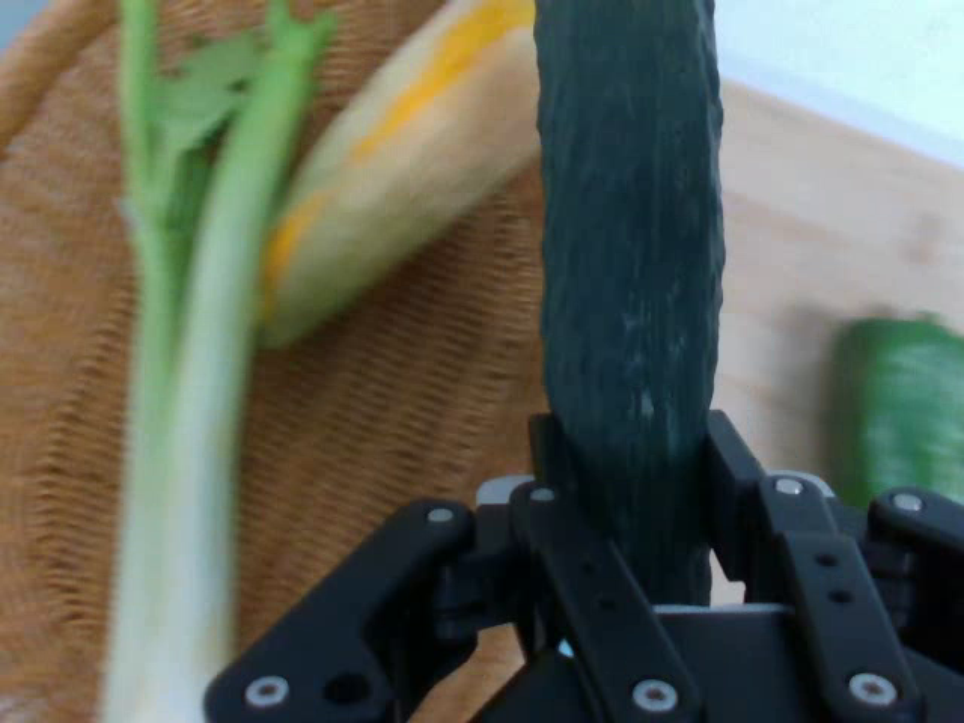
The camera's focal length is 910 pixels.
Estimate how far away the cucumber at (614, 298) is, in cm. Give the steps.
True span ~ 3.5 cm
Endpoints: (544, 300), (721, 297)
Span in pixels = sqrt((721 - 544)**2 + (300 - 297)**2) = 177 px
Distance = focal length * true span / span in pixels = 910 * 3.5 / 177 = 18.0 cm
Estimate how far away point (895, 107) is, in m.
0.372
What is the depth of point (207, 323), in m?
0.341
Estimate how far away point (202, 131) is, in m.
0.366
